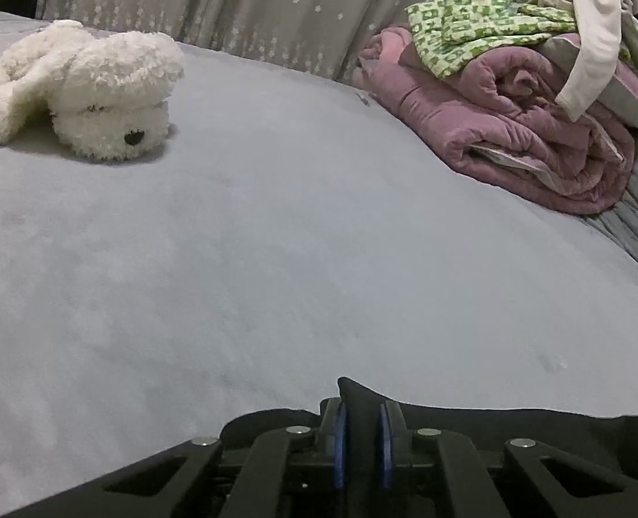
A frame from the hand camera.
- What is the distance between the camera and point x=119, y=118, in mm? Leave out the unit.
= 350
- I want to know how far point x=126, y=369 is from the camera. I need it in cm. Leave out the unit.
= 18.3
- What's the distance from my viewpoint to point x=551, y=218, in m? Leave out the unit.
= 0.760
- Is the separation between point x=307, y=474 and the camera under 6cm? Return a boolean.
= false
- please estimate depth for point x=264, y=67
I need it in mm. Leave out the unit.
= 1137
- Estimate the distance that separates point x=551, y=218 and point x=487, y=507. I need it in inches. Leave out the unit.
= 32.6
